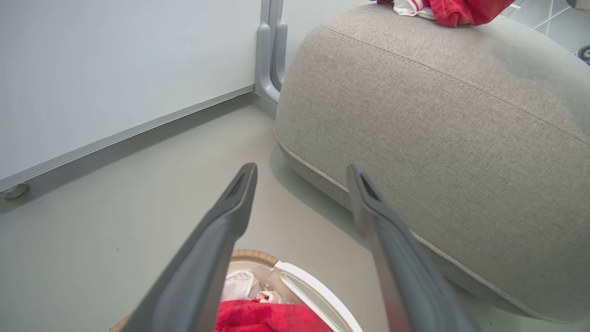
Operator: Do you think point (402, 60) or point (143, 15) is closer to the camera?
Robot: point (402, 60)
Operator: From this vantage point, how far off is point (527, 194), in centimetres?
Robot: 22.9
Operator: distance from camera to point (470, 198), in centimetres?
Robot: 26.0
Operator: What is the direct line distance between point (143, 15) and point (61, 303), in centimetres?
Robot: 43.4
